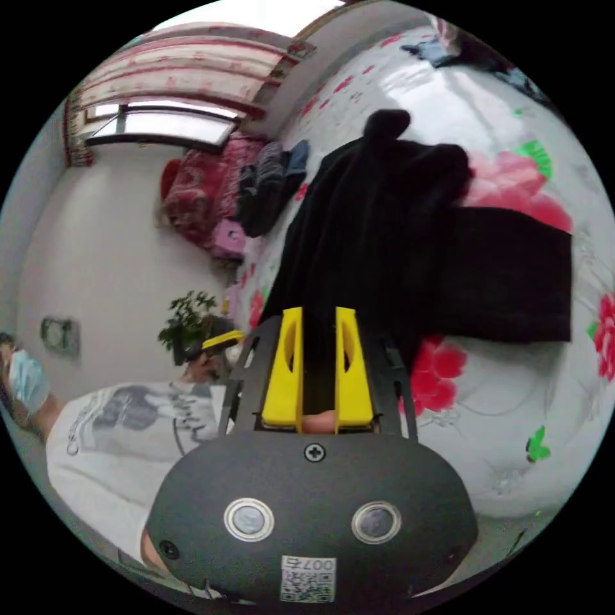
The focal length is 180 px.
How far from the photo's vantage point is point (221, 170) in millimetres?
996

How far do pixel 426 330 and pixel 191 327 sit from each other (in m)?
1.086

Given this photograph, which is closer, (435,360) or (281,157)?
(435,360)

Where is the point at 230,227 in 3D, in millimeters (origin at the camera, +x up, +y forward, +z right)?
(560, 1041, -501)

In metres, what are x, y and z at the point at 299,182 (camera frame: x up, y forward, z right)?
(0.469, 0.548, -0.025)

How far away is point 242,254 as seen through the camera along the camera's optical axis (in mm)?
1117

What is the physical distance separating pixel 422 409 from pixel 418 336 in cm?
8.5

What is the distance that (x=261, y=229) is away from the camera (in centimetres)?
73.6

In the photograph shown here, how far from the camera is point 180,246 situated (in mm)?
1248

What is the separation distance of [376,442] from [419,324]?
0.169 meters

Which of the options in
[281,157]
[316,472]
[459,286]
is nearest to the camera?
[316,472]

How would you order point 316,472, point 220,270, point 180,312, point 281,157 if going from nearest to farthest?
point 316,472, point 281,157, point 180,312, point 220,270

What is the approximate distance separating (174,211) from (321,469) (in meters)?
1.563

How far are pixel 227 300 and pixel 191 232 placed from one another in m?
0.681

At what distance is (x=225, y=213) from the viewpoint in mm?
1038

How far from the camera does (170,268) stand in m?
1.204

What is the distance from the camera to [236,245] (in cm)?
106.8

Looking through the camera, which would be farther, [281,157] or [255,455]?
[281,157]

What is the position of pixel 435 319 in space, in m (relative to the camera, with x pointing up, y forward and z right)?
(-0.008, 0.162, 0.138)

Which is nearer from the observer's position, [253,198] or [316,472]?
[316,472]

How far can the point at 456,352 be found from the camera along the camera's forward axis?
14.7 centimetres

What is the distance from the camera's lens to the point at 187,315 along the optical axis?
0.988 meters

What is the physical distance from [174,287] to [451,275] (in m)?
1.649
